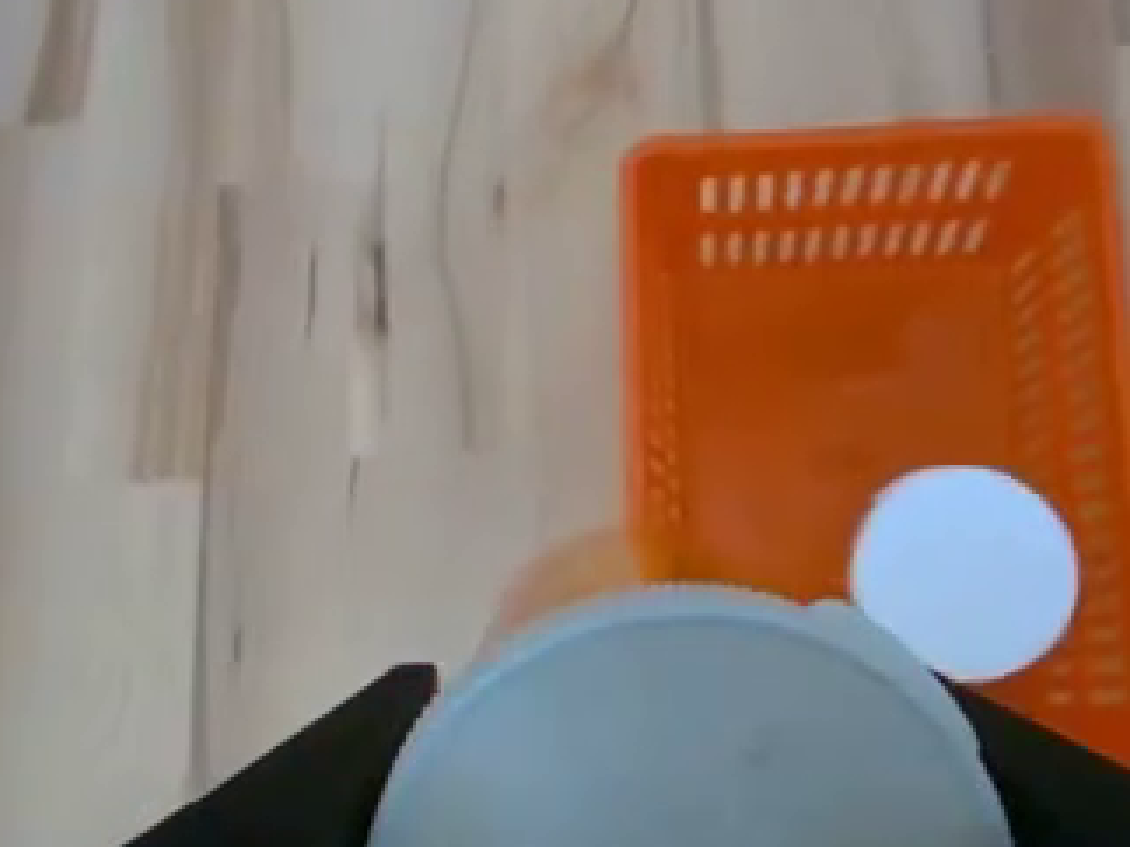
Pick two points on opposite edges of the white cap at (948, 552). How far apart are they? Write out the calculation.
Physical size: about 4.5 cm
Edges: (878, 495), (1055, 639)
Size in pixels = sqrt((1055 - 878)^2 + (639 - 495)^2) = 228 px
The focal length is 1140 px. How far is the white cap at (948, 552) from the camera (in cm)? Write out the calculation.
Distance from the camera = focal length * physical size / size in pixels = 1140 * 4.5 / 228 = 22.5 cm
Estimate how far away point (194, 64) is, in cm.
35.1
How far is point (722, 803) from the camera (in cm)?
7.6
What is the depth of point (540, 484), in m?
0.317
